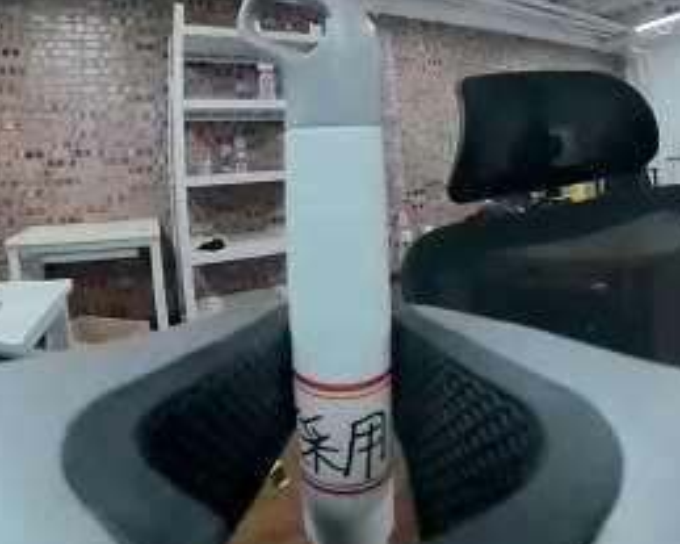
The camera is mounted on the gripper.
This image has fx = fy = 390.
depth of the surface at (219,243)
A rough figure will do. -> 222 centimeters.
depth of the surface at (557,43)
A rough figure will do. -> 391 centimeters.
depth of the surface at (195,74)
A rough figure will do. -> 235 centimeters.
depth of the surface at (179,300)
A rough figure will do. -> 266 centimeters.
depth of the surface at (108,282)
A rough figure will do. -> 247 centimeters.
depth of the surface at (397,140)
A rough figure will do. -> 315 centimeters.
